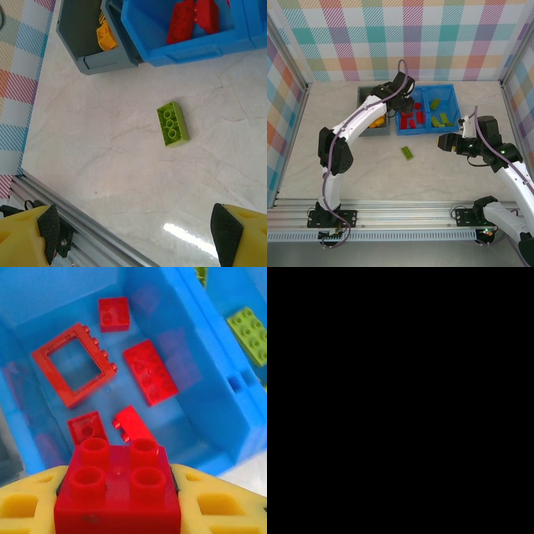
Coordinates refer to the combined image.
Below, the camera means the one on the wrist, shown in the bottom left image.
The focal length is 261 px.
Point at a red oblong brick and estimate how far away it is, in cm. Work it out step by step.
Location: (150, 371)
Edge pixels: (135, 344), (164, 399)
Size in the image = √((164 - 135)² + (399 - 344)²) = 62 px
True size ≈ 6.2 cm
Distance from the camera = focal length · true size / size in the image = 261 · 6.2 / 62 = 26.1 cm
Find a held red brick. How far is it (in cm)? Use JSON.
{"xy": [118, 488], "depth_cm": 7.0}
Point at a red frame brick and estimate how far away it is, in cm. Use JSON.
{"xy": [76, 363], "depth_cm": 27.7}
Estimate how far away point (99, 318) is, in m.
0.289
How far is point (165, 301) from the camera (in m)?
0.202
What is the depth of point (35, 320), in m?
0.284
